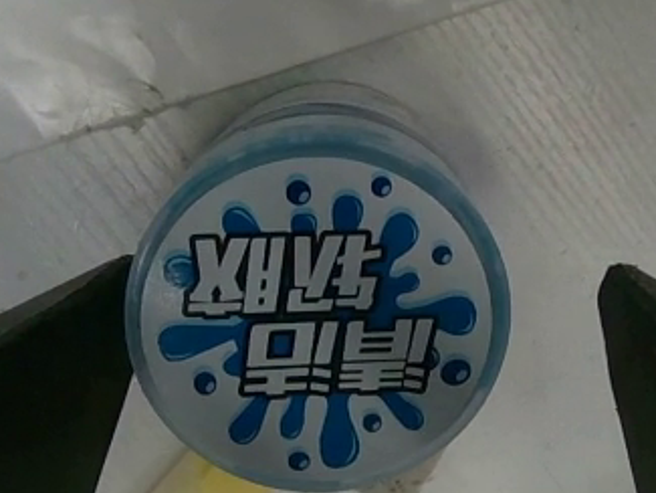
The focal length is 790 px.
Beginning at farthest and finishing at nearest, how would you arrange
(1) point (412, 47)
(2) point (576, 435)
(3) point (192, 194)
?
(2) point (576, 435) > (1) point (412, 47) > (3) point (192, 194)

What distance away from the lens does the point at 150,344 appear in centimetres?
13.5

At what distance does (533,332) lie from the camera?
0.207m

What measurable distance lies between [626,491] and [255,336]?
0.466 ft

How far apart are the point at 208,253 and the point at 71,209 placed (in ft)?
0.272

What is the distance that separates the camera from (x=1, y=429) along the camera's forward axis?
10.5 centimetres

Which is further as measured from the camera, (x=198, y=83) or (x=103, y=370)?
(x=198, y=83)

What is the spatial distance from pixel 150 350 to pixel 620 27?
0.130 metres

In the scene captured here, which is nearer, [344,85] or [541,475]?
[344,85]

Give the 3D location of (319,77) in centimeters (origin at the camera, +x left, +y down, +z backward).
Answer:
(0.2, -4.0, -18.7)

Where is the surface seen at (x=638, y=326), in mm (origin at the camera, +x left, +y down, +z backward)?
(-51, 13, -127)

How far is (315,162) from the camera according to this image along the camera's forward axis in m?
0.125

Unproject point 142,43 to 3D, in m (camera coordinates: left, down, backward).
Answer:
(0.042, -0.047, -0.184)

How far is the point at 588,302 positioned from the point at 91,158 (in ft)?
0.428

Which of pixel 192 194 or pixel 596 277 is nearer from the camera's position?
pixel 192 194

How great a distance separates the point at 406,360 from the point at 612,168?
0.298 feet

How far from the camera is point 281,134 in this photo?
0.413 ft

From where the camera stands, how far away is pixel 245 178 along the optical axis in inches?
4.94

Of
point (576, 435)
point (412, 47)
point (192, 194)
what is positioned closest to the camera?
point (192, 194)

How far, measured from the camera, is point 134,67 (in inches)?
7.32

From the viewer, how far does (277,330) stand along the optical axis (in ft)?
0.438

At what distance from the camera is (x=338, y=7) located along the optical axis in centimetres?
18.0

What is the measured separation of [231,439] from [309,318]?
1.02 inches
